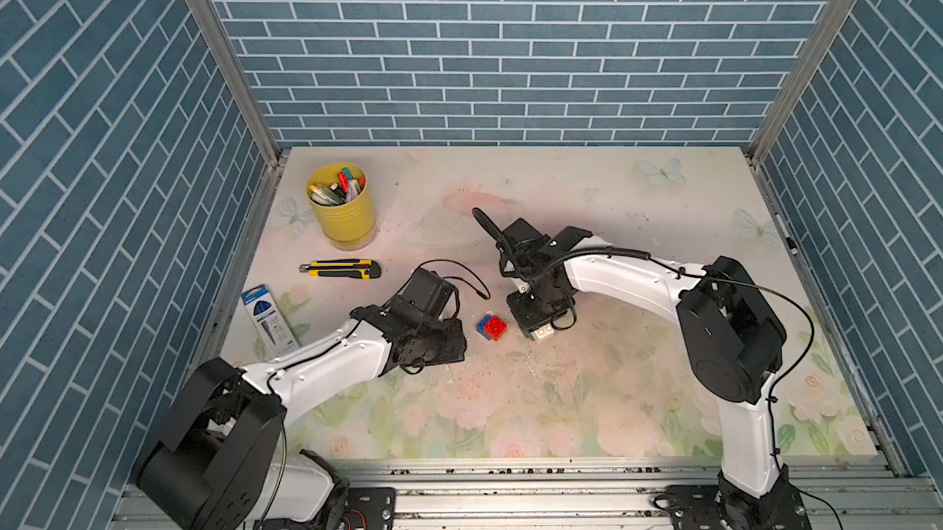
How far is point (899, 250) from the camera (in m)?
0.84
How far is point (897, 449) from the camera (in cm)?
85.9
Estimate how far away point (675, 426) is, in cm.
83.8
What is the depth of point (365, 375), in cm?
59.7
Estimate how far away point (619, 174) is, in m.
1.20
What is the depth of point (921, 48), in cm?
80.1
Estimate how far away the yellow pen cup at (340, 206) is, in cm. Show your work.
True span ≈ 17.8 cm
Opposite edges: (333, 163), (348, 250)
Apparent span = √((348 - 333)² + (250 - 163)²) = 88 px
Focal length ≈ 510 px
Depth = focal length × true span / apparent span = 510 × 17.8 / 88 = 103.2 cm
